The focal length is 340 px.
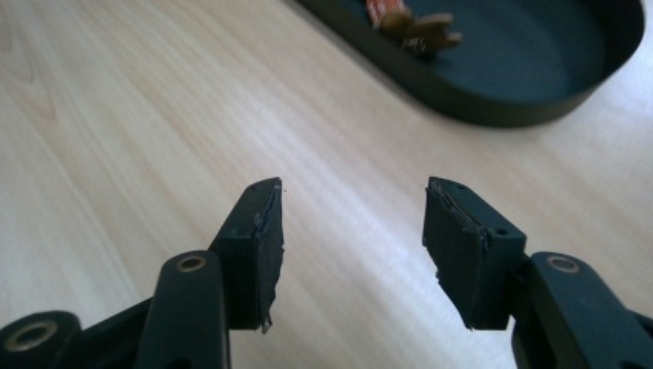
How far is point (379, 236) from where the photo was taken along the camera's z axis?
18.3cm

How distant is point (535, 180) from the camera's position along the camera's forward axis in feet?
0.63

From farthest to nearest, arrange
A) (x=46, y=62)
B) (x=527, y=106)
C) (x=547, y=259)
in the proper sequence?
(x=46, y=62) > (x=527, y=106) > (x=547, y=259)

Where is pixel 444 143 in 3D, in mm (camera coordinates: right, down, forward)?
(72, -24, 202)

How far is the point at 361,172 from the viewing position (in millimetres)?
197

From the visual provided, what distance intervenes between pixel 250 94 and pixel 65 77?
136 mm

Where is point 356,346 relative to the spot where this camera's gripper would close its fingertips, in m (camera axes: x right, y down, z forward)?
(0.006, 0.073, 0.051)

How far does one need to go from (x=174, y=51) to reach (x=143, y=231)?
0.13 meters

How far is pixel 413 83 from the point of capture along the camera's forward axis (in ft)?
0.68

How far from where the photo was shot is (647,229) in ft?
0.58

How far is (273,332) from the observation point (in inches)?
6.59

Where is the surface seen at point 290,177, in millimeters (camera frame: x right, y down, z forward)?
(-21, -4, 198)

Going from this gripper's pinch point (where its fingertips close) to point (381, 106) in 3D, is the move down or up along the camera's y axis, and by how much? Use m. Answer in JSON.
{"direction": "up", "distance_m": 0.056}

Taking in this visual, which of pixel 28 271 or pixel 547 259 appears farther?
pixel 28 271

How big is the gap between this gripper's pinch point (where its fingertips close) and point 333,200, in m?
0.08

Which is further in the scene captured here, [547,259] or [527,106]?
[527,106]

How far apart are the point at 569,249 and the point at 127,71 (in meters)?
0.30

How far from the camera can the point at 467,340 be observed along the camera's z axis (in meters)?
0.16

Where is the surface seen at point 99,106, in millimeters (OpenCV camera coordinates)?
(-153, -52, 224)

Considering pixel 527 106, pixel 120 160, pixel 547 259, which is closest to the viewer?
pixel 547 259

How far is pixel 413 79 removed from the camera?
0.668 feet

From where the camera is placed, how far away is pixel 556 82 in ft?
0.70

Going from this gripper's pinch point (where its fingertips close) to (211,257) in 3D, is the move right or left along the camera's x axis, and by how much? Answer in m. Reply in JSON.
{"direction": "left", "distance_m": 0.032}

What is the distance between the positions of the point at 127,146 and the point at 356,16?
0.545 feet

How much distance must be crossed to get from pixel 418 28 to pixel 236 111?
126 millimetres

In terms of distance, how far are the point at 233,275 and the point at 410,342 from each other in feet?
0.40

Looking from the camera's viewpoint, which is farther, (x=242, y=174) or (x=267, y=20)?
(x=267, y=20)
